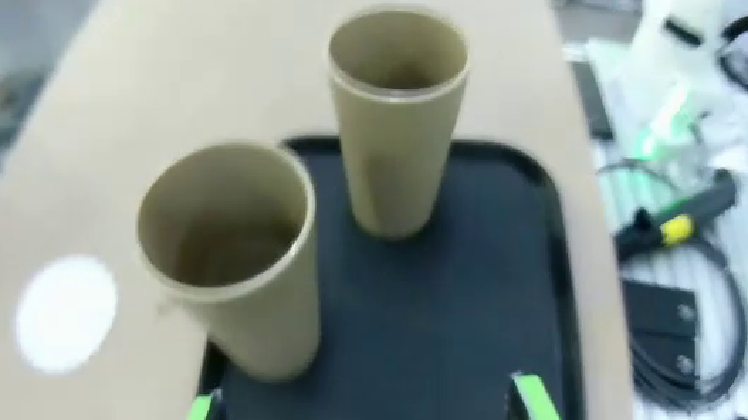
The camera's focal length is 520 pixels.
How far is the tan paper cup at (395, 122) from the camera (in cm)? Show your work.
Physical span ≈ 6.9 cm
Endpoints: (339, 127), (456, 117)
Apparent span = √((456 − 339)² + (127 − 117)²) = 117 px
Depth = focal length × physical span / apparent span = 520 × 6.9 / 117 = 30.7 cm
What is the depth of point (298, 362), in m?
0.33
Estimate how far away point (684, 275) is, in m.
0.52
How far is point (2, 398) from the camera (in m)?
0.35
